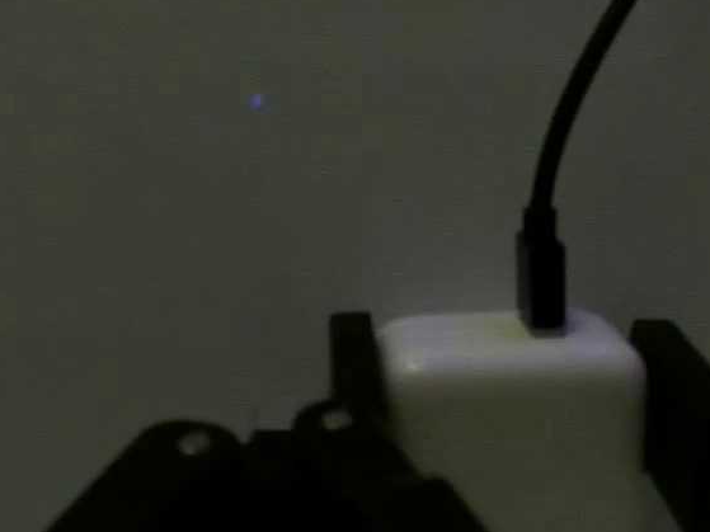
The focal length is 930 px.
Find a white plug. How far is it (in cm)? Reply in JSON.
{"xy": [520, 404], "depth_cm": 15.2}
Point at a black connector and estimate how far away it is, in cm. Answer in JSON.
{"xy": [541, 255], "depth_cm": 15.7}
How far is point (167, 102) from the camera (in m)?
0.17
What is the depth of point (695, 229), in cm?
17.6
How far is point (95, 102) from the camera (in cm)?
17.3
